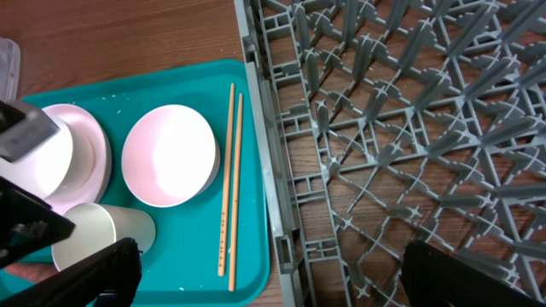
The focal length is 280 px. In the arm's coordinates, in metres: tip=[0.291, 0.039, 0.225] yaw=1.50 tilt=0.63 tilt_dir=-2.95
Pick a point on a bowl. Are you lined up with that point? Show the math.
Bowl: pixel (171, 149)
Spot straight below the gripper: (308, 218)
Offset right in the picture ≈ -0.173 m
Offset up in the picture ≈ 0.085 m
Picture right, in the arm's axes = (cos(yaw), sin(yaw)) = (cos(1.50), sin(1.50)) = (0.071, 0.997)
Picture up, in the arm's axes = (-sin(yaw), cos(yaw)) = (-0.997, 0.071)
Move = offset right × picture right + offset up × picture up = -0.173 × (0.071, 0.997) + 0.085 × (-0.997, 0.071) = (-0.097, -0.166) m
Goal = tip + move = (0.291, 0.039) + (-0.097, -0.166) = (0.194, -0.127) m
Length of the move = √((-0.097)² + (-0.166)²) = 0.192 m
Lined up (within 0.02 m)? 0.192 ≥ 0.02, so no
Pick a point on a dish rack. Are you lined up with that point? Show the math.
Dish rack: pixel (397, 83)
Spot straight below the gripper: (308, 218)
Offset right in the picture ≈ 0.108 m
Offset up in the picture ≈ 0.158 m
Picture right, in the arm's axes = (cos(yaw), sin(yaw)) = (cos(1.50), sin(1.50)) = (0.071, 0.997)
Picture up, in the arm's axes = (-sin(yaw), cos(yaw)) = (-0.997, 0.071)
Move = offset right × picture right + offset up × picture up = 0.108 × (0.071, 0.997) + 0.158 × (-0.997, 0.071) = (-0.150, 0.119) m
Goal = tip + move = (0.291, 0.039) + (-0.150, 0.119) = (0.141, 0.158) m
Length of the move = √((-0.150)² + 0.119²) = 0.191 m
Lined up (within 0.02 m)? 0.191 ≥ 0.02, so no
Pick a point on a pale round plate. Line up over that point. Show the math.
Pale round plate: pixel (80, 120)
Spot straight below the gripper: (308, 218)
Offset right in the picture ≈ -0.313 m
Offset up in the picture ≈ 0.129 m
Picture right, in the arm's axes = (cos(yaw), sin(yaw)) = (cos(1.50), sin(1.50)) = (0.071, 0.997)
Picture up, in the arm's axes = (-sin(yaw), cos(yaw)) = (-0.997, 0.071)
Move = offset right × picture right + offset up × picture up = -0.313 × (0.071, 0.997) + 0.129 × (-0.997, 0.071) = (-0.151, -0.303) m
Goal = tip + move = (0.291, 0.039) + (-0.151, -0.303) = (0.140, -0.264) m
Length of the move = √((-0.151)² + (-0.303)²) = 0.339 m
Already lined up (within 0.02 m)? 0.339 ≥ 0.02, so no
